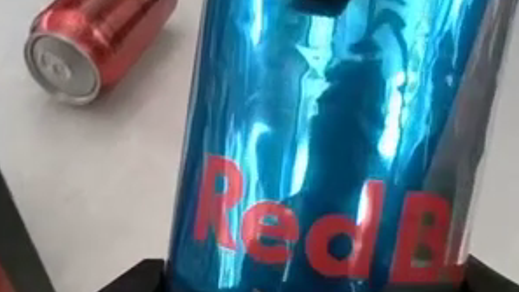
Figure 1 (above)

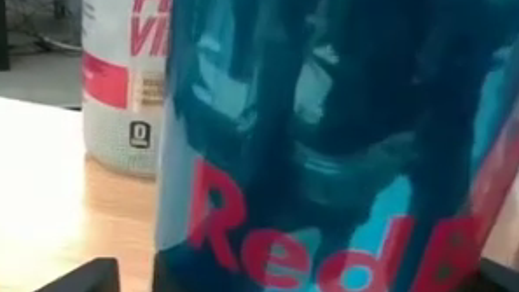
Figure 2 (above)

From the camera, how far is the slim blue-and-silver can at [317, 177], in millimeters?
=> Around 64 millimetres.
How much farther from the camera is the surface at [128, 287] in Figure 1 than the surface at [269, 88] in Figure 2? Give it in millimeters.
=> 25 millimetres.
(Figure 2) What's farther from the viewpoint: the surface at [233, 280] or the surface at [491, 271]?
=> The surface at [491, 271].
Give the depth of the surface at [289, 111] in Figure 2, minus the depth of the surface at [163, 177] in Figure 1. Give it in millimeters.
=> -280 millimetres.
